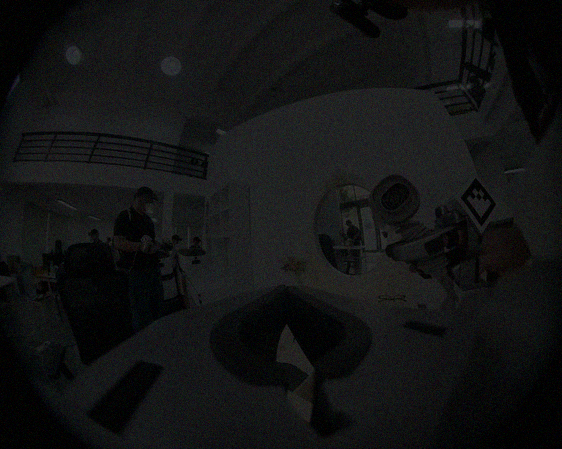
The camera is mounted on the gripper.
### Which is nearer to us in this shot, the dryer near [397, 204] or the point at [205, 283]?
The dryer near [397, 204].

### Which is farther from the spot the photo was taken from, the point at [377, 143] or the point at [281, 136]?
The point at [281, 136].

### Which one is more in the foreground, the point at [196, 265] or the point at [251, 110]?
The point at [196, 265].

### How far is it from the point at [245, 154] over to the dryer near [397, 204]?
~1.88 m.

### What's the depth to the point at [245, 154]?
~1.66 m.

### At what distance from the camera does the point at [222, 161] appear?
~2.27 m.

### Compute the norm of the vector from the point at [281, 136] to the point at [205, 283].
~1.74 m.

